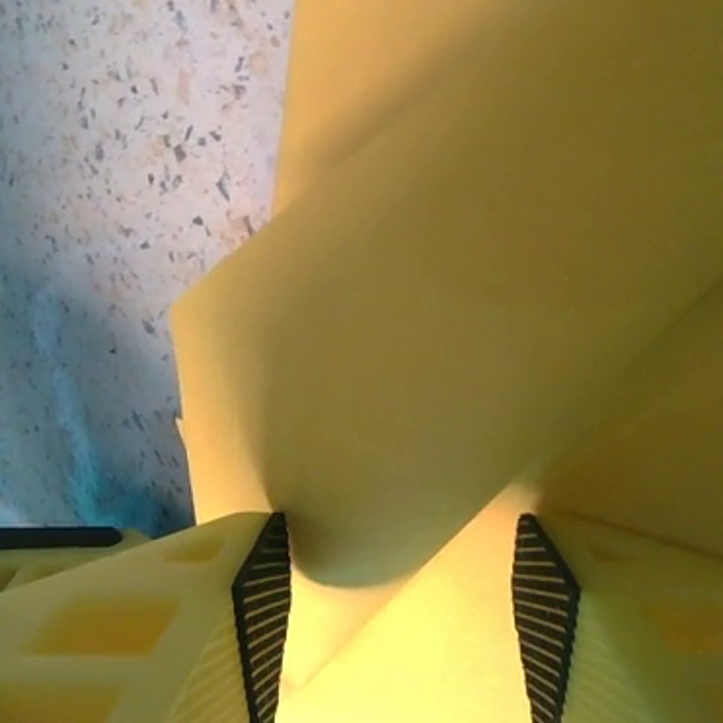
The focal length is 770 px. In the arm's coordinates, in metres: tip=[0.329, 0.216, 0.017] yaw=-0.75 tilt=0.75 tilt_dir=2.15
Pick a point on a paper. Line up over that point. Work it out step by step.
Paper: at (585, 143)
Where the gripper would land: (404, 550)
Error right in the picture ≈ 0.020 m
Error up in the picture ≈ 0.052 m
Picture right, in the arm's axes = (cos(yaw), sin(yaw)) = (cos(-0.75), sin(-0.75)) = (0.732, -0.682)
Picture up, in the arm's axes = (-sin(yaw), cos(yaw)) = (0.682, 0.732)
Move = error right × picture right + error up × picture up = 0.020 × (0.732, -0.682) + 0.052 × (0.682, 0.732) = (0.050, 0.024) m
New position = tip + move = (0.329, 0.216) + (0.050, 0.024) = (0.379, 0.240) m
Distance to move = √(0.050² + 0.024²) = 0.055 m
Lined up before the move (within 0.02 m)? 0.055 ≥ 0.02, so no
